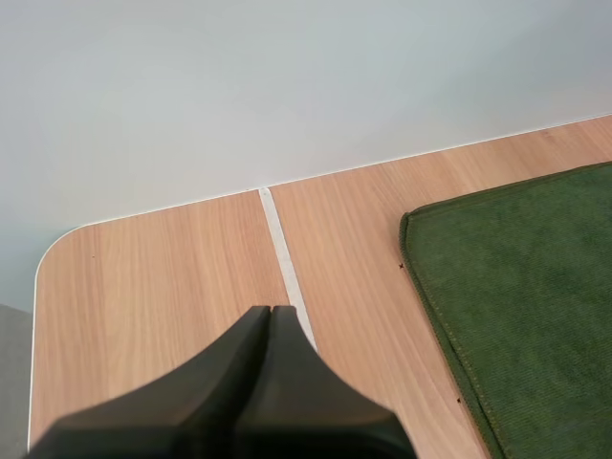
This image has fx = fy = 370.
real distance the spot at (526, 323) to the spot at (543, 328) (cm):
1.5
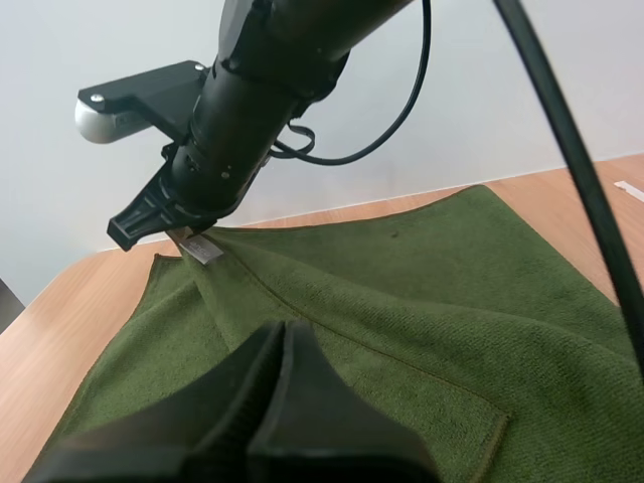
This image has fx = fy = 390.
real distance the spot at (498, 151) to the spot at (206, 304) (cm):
36.7
